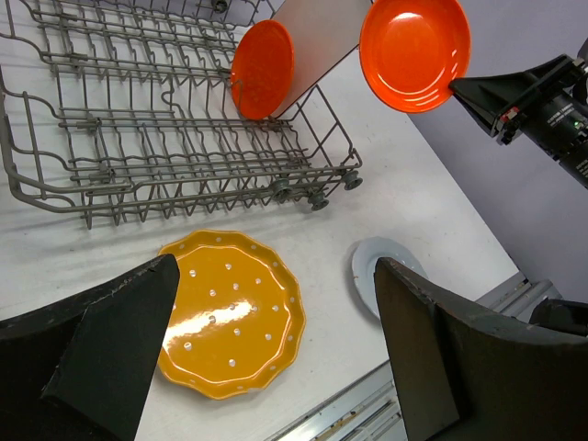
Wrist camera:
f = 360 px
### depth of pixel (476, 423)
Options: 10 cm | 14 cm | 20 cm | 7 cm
7 cm

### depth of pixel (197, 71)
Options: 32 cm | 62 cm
62 cm

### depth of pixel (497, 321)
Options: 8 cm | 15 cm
8 cm

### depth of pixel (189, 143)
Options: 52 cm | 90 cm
52 cm

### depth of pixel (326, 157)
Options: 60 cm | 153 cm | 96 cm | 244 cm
60 cm

